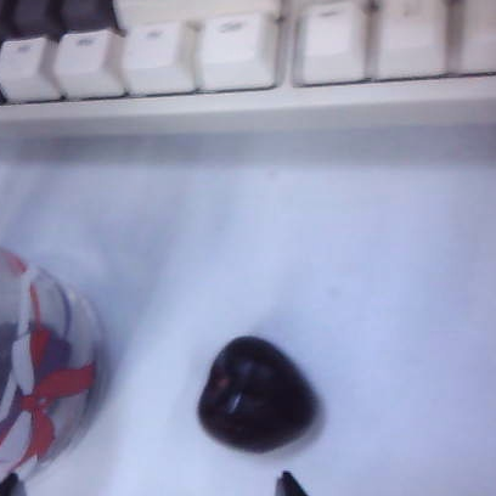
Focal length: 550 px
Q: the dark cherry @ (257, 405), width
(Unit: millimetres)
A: 28 mm.
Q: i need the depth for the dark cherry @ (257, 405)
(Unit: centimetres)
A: 14.0 cm.
